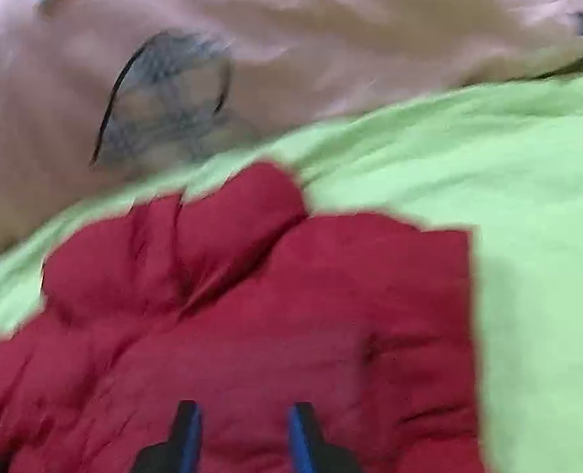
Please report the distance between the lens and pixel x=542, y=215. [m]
0.266 meters
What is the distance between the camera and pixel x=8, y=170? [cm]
41.3 centimeters
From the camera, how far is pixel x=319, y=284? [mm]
210 millimeters
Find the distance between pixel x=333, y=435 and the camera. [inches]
5.7 inches
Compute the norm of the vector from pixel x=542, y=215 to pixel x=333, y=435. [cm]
23.3 centimeters
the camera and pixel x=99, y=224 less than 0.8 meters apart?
yes
